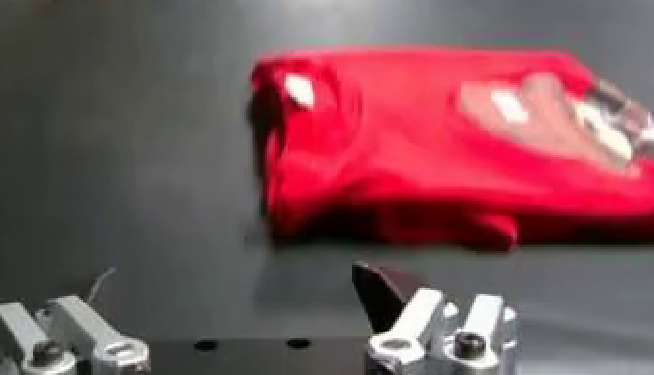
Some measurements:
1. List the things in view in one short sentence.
There is a red folded garment, a dark grey surface, and silver and black gripper parts.
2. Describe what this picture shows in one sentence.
A folded red garment with a printed design lies on a dark grey surface, with metal gripper parts along the bottom edge.
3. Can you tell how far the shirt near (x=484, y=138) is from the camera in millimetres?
409 mm
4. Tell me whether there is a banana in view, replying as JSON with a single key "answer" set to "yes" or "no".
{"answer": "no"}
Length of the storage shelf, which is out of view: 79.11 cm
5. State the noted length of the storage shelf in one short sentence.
The storage shelf is 79.11 cm long.
